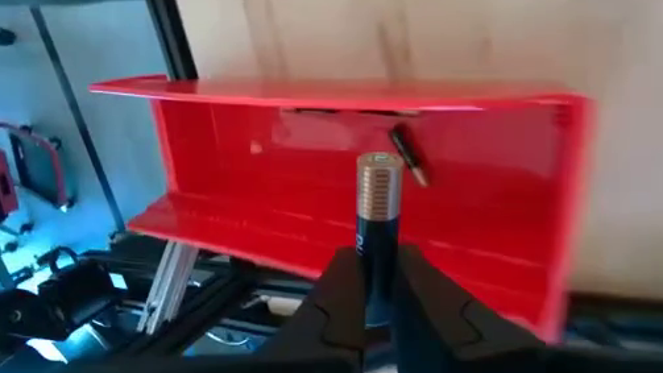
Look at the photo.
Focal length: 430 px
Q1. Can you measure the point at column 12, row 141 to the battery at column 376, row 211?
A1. approximately 237.2cm

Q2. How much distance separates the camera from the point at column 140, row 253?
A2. approximately 48.9cm

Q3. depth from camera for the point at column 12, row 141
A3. approximately 195.0cm

